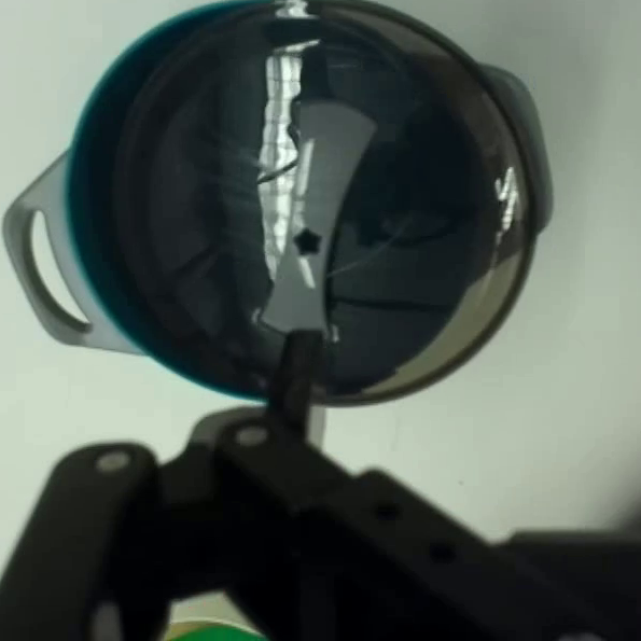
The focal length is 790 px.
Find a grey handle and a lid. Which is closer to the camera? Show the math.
Grey handle: at (98, 335), depth ≈ 22.8 cm
Lid: at (322, 197), depth ≈ 19.7 cm
Depths: 19.7 < 22.8
Closer: lid
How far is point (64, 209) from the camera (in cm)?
21.4
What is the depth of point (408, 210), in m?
0.200
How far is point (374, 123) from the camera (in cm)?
19.3
